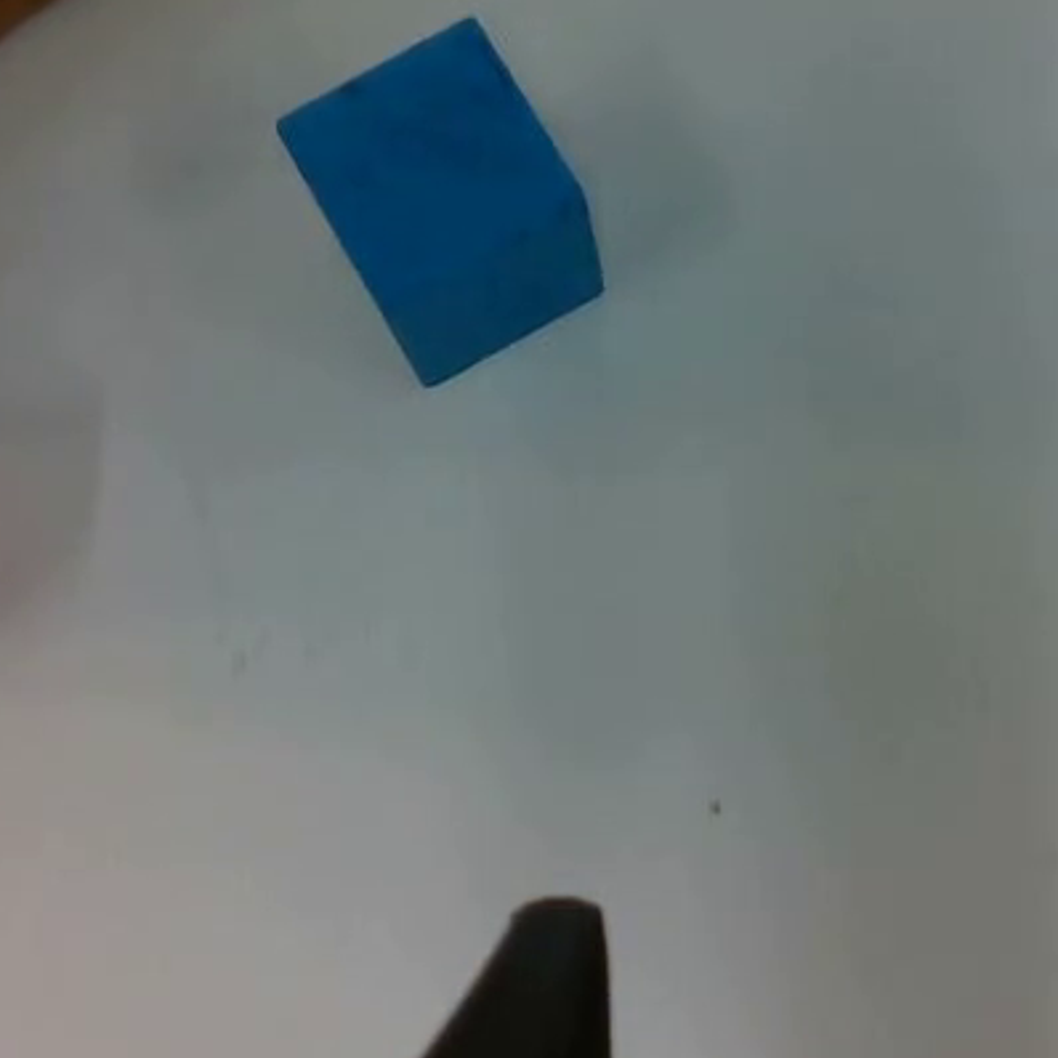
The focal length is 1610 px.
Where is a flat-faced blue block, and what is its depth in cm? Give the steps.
Position in the image: (453, 203)
Endpoints: (378, 68), (525, 333)
Apparent size = sqrt((525 - 378)**2 + (333 - 68)**2) = 303 px
Physical size ~ 6.6 cm
Distance from the camera = focal length * physical size / apparent size = 1610 * 6.6 / 303 = 35.1 cm
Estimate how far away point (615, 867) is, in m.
0.354
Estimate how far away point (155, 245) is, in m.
0.397
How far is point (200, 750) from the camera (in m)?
0.364
